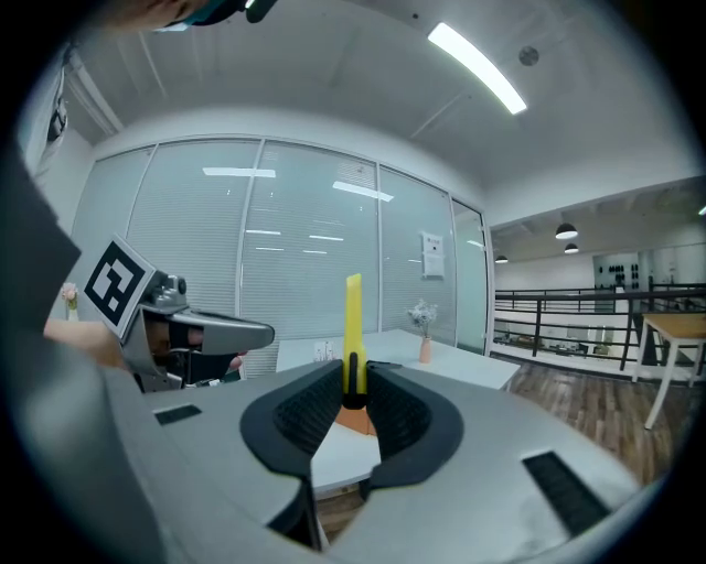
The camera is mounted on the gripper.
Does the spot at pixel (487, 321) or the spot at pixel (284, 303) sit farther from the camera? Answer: The spot at pixel (487, 321)
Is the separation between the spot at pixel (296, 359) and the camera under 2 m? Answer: Yes
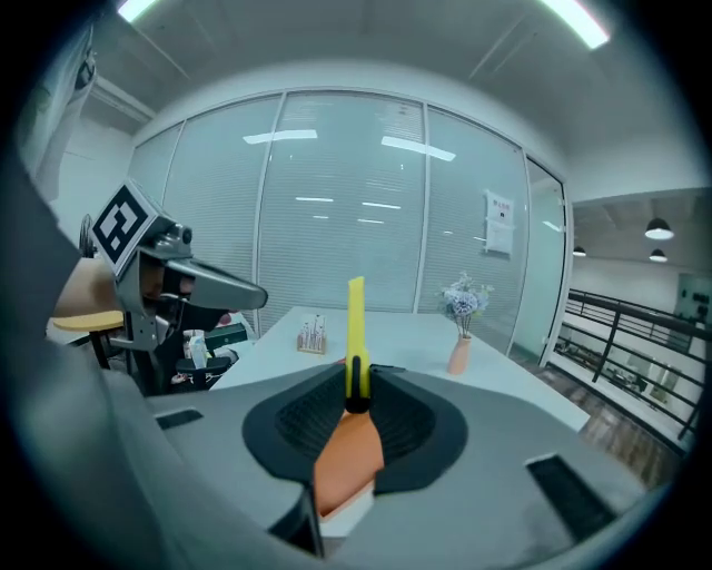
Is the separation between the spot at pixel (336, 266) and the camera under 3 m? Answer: Yes
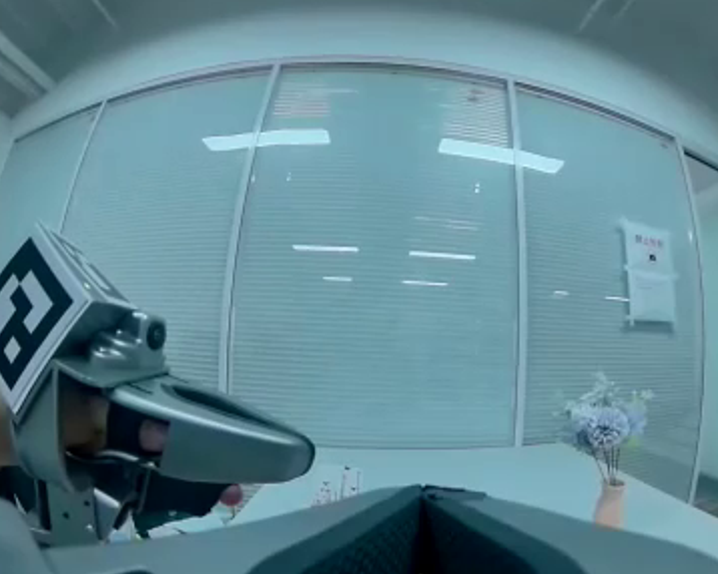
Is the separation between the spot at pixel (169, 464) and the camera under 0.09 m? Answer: No
